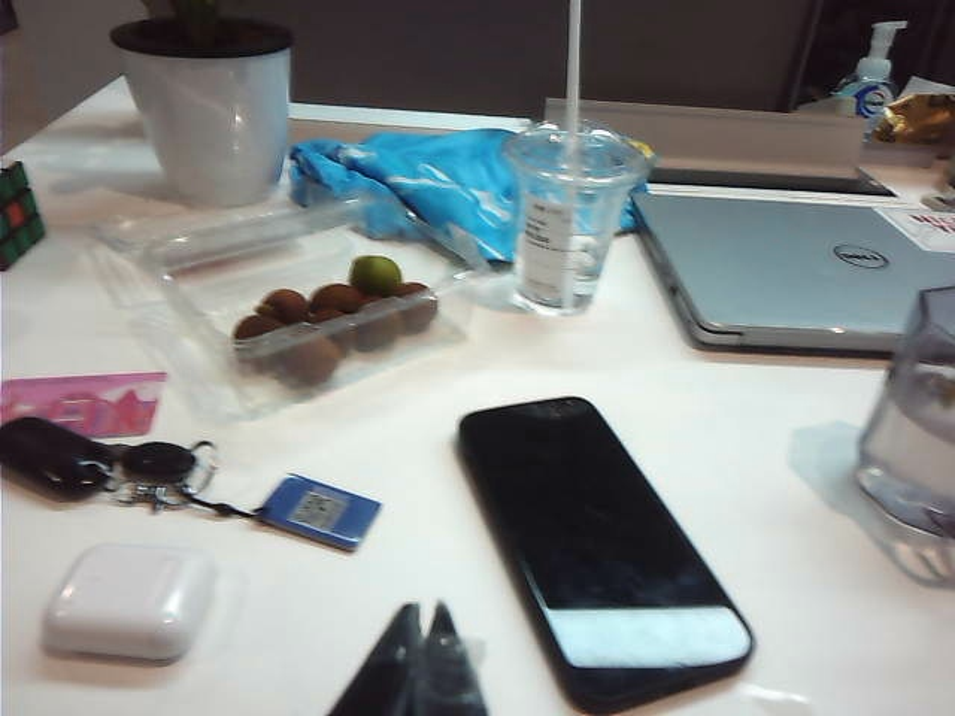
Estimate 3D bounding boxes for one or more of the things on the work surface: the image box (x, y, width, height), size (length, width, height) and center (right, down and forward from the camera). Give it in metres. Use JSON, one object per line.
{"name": "white earbuds case", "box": [43, 544, 173, 117], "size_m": [0.051, 0.037, 0.021], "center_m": [-0.128, 0.094, 0.259]}

